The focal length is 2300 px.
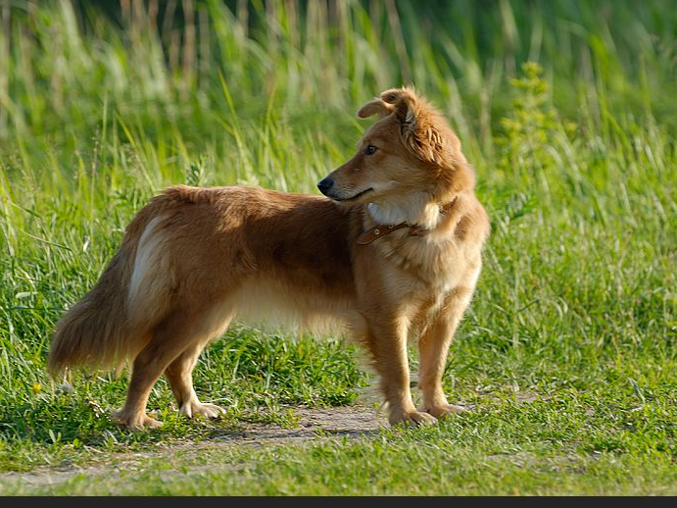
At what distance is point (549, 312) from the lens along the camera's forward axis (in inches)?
562

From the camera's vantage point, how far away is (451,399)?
1246cm

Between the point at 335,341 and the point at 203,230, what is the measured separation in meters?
2.49

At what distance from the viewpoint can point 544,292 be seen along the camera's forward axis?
14438 mm

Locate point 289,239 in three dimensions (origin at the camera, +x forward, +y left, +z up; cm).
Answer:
(1135, 24, 7)

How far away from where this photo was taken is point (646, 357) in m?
13.6

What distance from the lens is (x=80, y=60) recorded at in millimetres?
21055

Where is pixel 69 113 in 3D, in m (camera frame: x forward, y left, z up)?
(20.21, 2.37, 1.24)

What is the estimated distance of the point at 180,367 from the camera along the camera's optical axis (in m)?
11.6

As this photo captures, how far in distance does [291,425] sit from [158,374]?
2.73ft

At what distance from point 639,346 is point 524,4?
1292cm

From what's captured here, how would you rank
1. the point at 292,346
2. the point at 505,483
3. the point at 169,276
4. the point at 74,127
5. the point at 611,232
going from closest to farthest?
the point at 505,483
the point at 169,276
the point at 292,346
the point at 611,232
the point at 74,127

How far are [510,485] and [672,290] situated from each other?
5.81 metres

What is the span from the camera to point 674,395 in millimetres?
12112

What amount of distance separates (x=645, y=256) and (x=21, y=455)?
248 inches

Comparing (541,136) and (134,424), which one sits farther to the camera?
(541,136)

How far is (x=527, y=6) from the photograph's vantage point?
88.2ft

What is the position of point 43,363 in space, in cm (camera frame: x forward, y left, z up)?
(1231, 158, -59)

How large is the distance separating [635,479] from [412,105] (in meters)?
2.52

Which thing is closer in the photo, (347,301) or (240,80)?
(347,301)

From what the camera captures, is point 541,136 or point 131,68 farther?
point 131,68

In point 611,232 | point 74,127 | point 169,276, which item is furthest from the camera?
point 74,127

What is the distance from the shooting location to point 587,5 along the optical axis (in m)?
25.1
